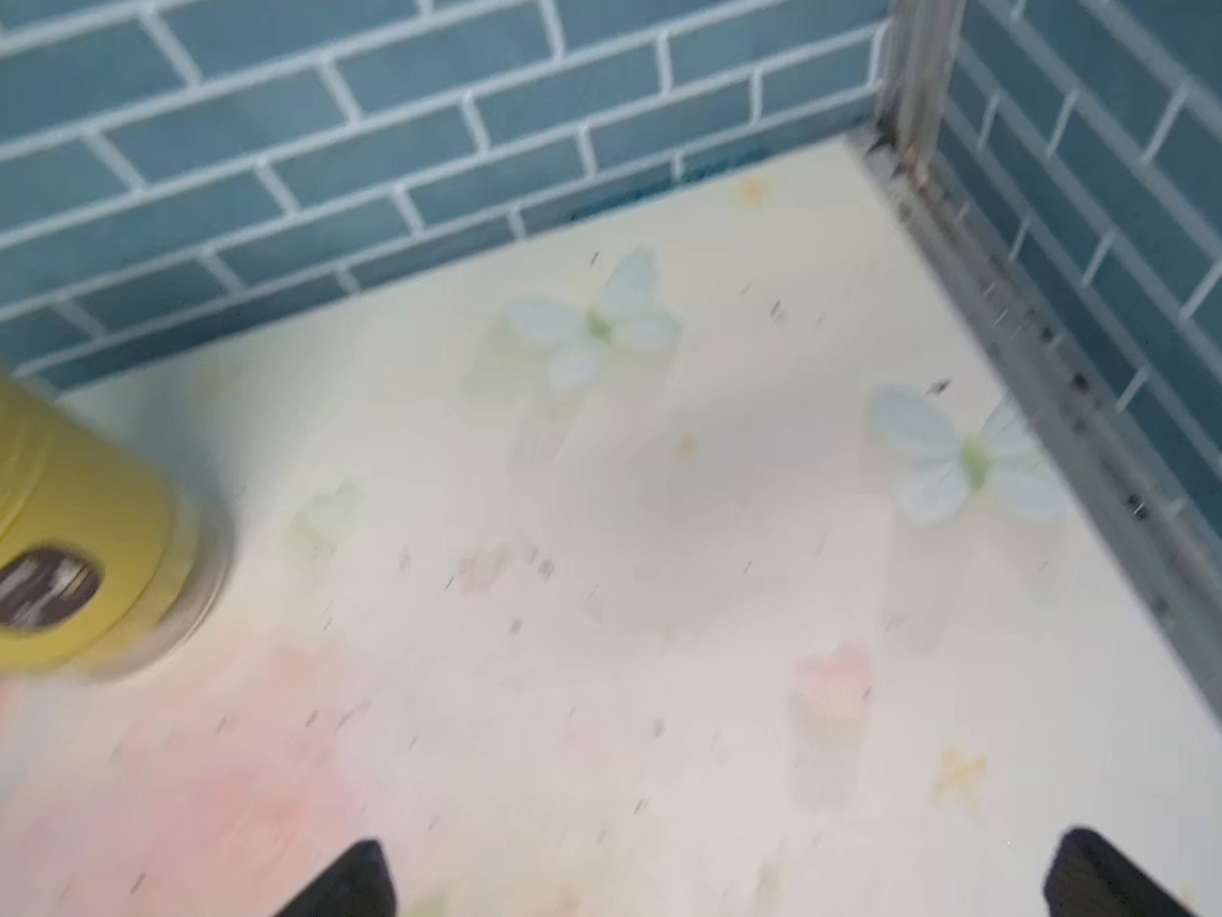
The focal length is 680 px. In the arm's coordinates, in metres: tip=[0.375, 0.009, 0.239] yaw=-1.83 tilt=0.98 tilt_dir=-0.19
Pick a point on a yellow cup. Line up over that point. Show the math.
Yellow cup: at (20, 552)
Where the gripper would land: (762, 875)
Gap right in the picture ≈ -0.300 m
Gap up in the picture ≈ 0.104 m
Picture right, in the arm's axes = (cos(yaw), sin(yaw)) = (cos(-1.83), sin(-1.83)) = (-0.256, -0.967)
Picture up, in the arm's axes = (-sin(yaw), cos(yaw)) = (0.967, -0.256)
Move = gap right × picture right + gap up × picture up = -0.300 × (-0.256, -0.967) + 0.104 × (0.967, -0.256) = (0.177, 0.263) m
New position = tip + move = (0.375, 0.009) + (0.177, 0.263) = (0.552, 0.272) m
Distance to move = √(0.177² + 0.263²) = 0.317 m
Already lined up (within 0.02 m)? 0.317 ≥ 0.02, so no
